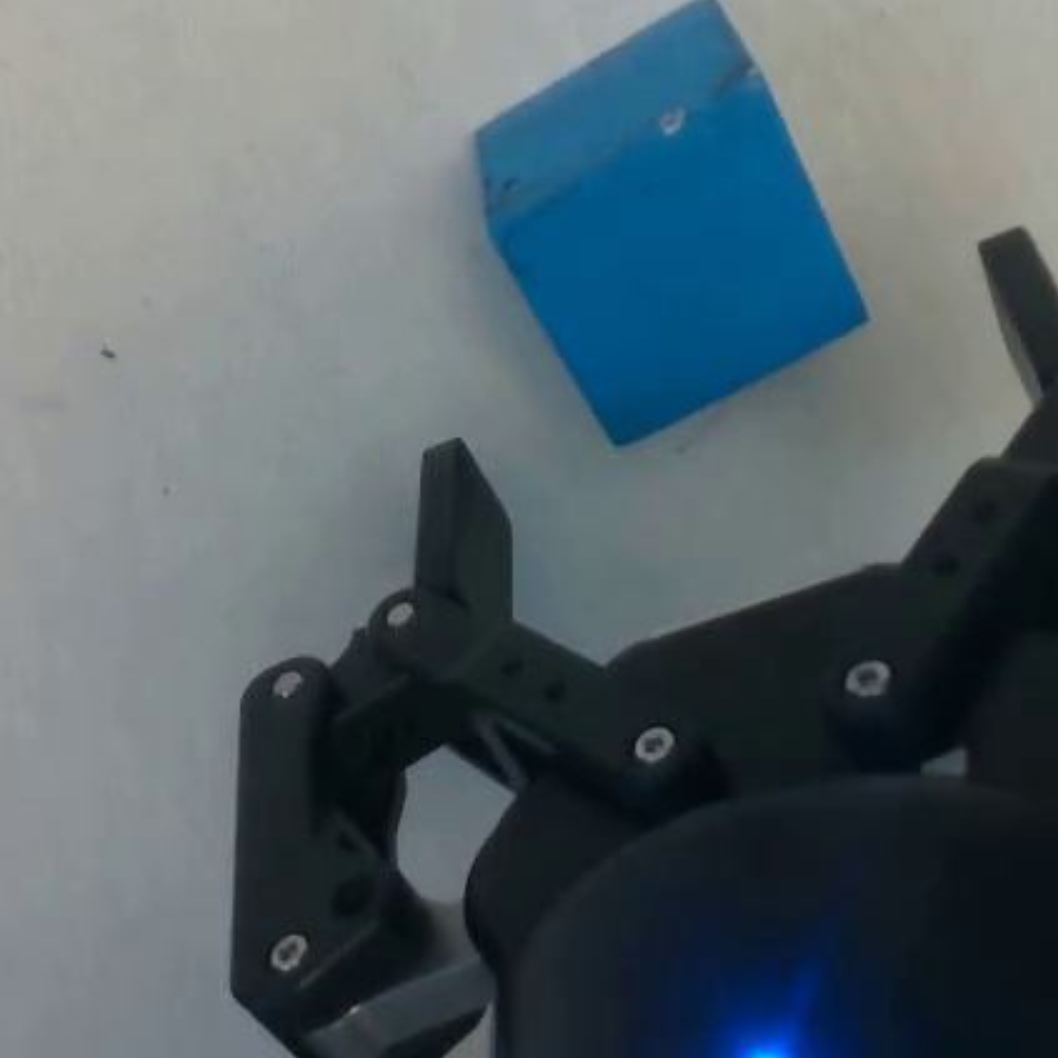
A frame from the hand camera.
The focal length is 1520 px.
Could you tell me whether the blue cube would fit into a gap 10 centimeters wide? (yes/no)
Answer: yes
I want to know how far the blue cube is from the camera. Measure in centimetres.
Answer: Close to 24.8 centimeters.
